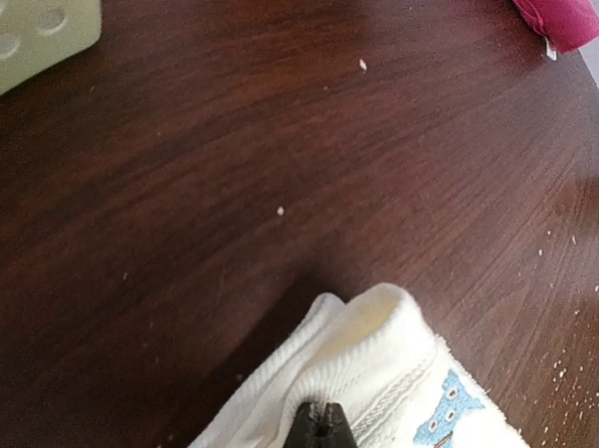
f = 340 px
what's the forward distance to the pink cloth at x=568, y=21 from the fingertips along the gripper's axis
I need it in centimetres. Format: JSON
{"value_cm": 22.6}
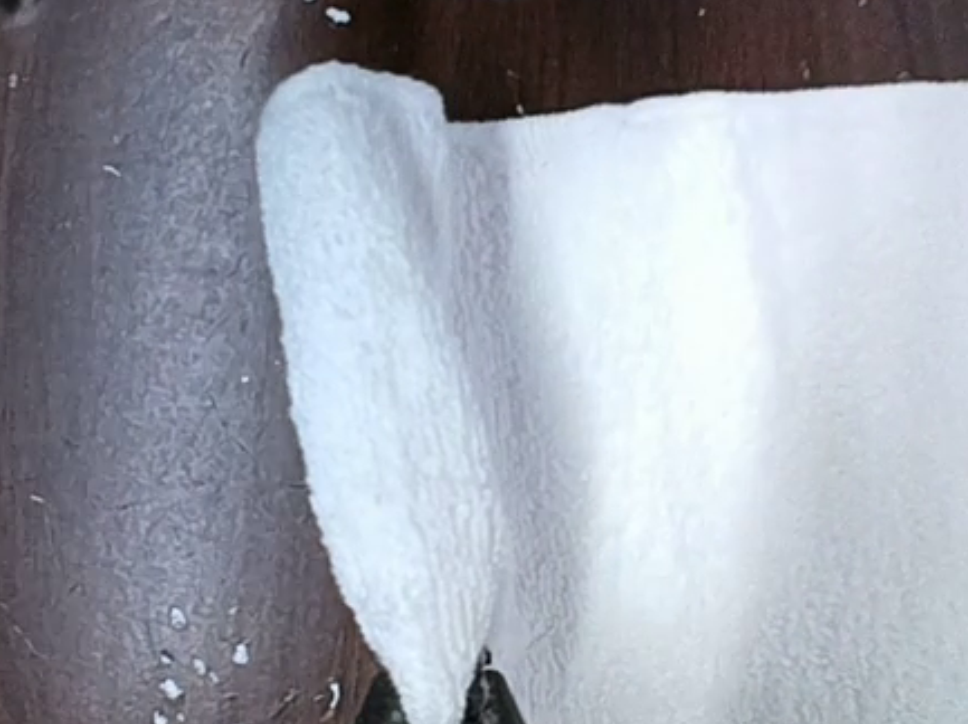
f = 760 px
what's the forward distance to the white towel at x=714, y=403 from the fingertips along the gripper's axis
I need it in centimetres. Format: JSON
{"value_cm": 3.9}
